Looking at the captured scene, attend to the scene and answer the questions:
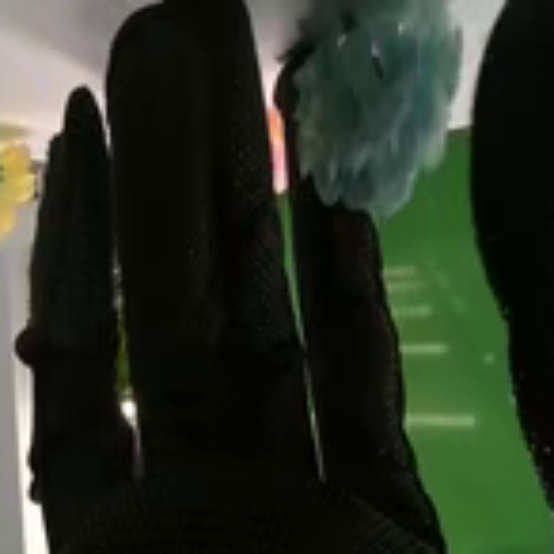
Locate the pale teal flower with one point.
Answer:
[381, 92]

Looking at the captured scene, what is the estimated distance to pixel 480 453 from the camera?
124.5cm

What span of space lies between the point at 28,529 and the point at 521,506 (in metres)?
2.74

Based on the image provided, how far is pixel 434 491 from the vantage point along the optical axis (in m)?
1.28

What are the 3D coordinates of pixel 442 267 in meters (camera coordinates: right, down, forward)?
(0.458, -0.016, 1.252)

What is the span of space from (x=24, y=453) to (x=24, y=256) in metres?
0.71

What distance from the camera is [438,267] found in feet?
4.11

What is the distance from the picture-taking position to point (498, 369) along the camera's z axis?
122.5 centimetres

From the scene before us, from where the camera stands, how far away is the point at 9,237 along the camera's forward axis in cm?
252.0

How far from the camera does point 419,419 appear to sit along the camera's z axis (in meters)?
1.28

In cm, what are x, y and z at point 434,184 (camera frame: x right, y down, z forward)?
(43.7, -14.8, 124.4)

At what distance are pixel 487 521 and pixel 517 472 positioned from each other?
0.11m

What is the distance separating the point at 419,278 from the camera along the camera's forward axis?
126.8 centimetres

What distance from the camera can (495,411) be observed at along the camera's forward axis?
4.040ft

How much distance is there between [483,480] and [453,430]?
0.11 metres
